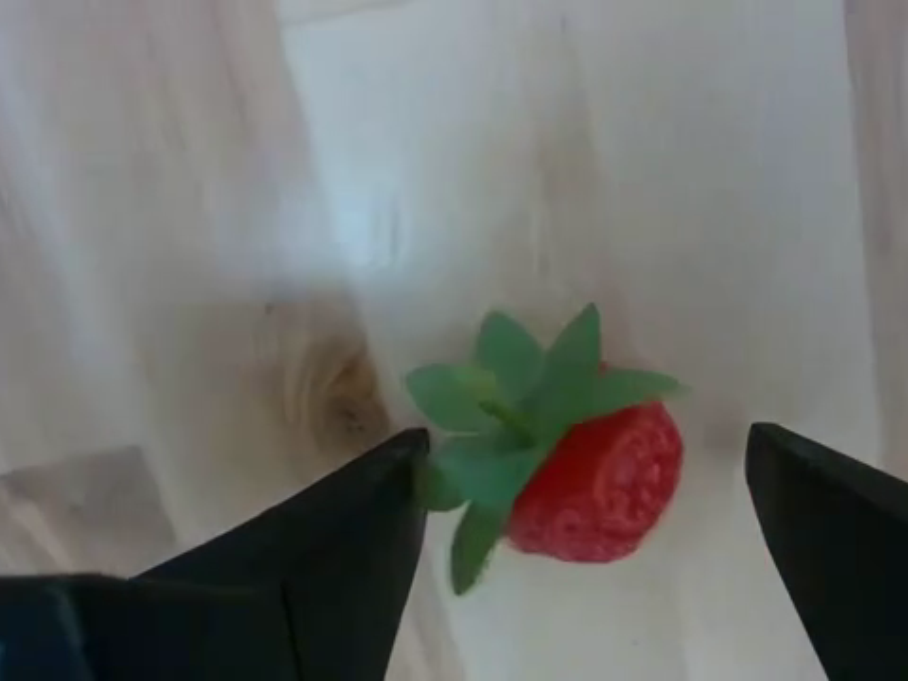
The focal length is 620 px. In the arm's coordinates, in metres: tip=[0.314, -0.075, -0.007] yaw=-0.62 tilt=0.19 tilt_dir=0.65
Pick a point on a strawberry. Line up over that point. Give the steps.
Strawberry: at (568, 464)
Going straight down, the gripper lands at: (584, 453)
Gap right in the picture: about -0.003 m
Gap up in the picture: about 0.000 m
Picture right, in the arm's axes = (cos(yaw), sin(yaw)) = (cos(-0.62), sin(-0.62)) = (0.814, -0.581)
Picture up, in the arm's axes = (-sin(yaw), cos(yaw)) = (0.581, 0.814)
Move = gap right * picture right + gap up * picture up = -0.003 * (0.814, -0.581) + 0.000 * (0.581, 0.814) = (-0.002, 0.002) m
Target = tip + move = (0.314, -0.075) + (-0.002, 0.002) = (0.312, -0.073) m
Length of the move = sqrt((-0.002)^2 + 0.002^2) = 0.003 m
Already lined up (within 0.02 m)? 0.003 < 0.02, so yes
